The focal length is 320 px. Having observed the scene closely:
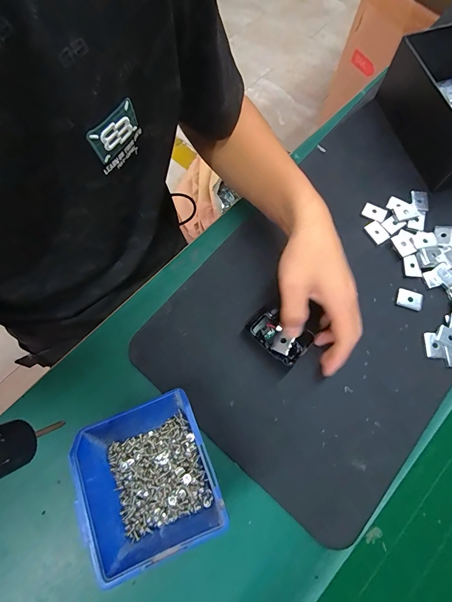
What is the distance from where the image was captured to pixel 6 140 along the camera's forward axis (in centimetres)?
20.3

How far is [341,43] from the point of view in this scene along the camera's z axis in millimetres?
1584

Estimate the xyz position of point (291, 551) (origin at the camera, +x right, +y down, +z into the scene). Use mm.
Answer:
(62, 237, 300)

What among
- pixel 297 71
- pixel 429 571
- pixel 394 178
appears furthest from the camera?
pixel 297 71

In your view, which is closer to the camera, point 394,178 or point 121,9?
point 121,9

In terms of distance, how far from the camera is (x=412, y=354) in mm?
354

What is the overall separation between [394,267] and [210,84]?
28.7 cm

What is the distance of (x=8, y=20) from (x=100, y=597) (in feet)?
1.449

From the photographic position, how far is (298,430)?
330mm

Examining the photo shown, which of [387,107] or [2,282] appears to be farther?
[387,107]

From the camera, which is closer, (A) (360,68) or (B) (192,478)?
(B) (192,478)

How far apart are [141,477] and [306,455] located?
165 mm

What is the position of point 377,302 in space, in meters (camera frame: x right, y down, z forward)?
(0.178, 0.002, 0.375)

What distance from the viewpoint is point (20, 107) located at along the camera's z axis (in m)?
0.192

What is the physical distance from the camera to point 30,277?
360 mm

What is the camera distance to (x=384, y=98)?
1.511 feet

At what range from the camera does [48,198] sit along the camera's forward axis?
0.874ft

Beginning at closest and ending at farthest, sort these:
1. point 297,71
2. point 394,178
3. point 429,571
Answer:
point 429,571 < point 394,178 < point 297,71

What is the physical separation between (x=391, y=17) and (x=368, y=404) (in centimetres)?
110.0

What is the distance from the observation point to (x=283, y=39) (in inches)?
63.49

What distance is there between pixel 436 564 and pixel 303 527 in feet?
0.444

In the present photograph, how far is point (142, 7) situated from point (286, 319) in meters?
0.251

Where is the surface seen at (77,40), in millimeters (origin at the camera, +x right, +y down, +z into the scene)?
(-89, -156, 190)
